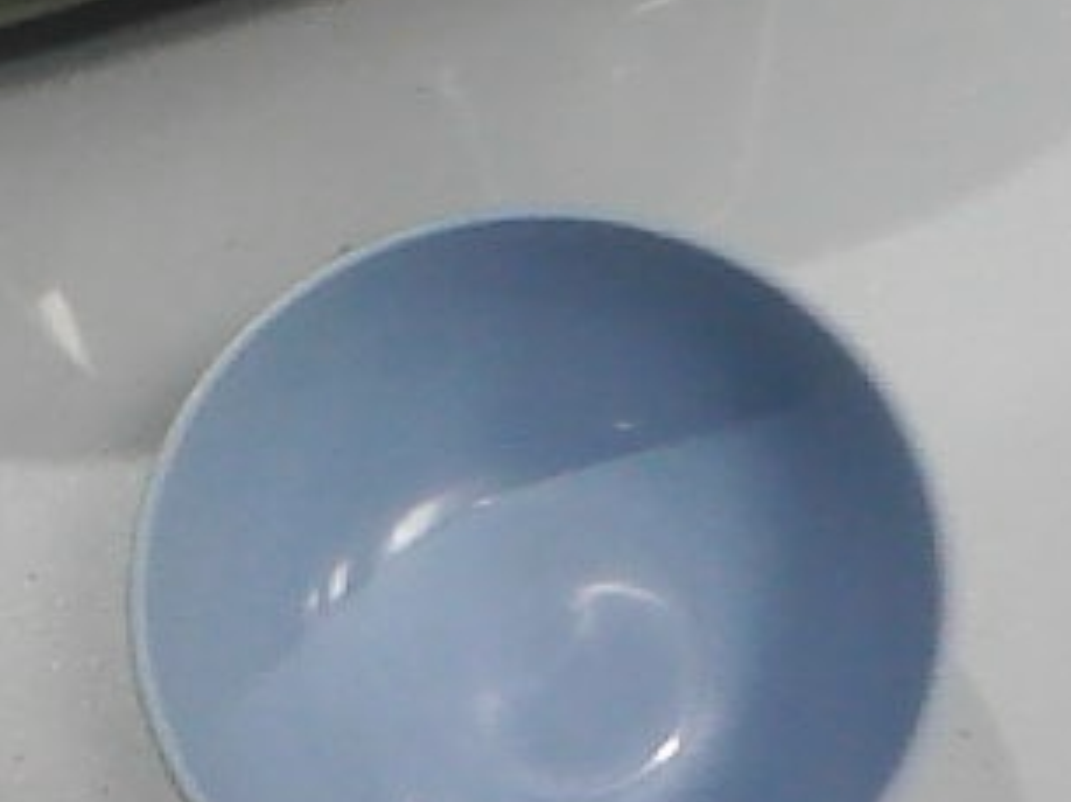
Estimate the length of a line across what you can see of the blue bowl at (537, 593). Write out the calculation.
Actual size: about 13.0 cm
Edges: (134, 604), (939, 604)
Apparent size = 939 - 134 = 805 px
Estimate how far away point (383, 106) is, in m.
0.372
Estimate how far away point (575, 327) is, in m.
0.317
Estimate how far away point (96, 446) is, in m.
0.351
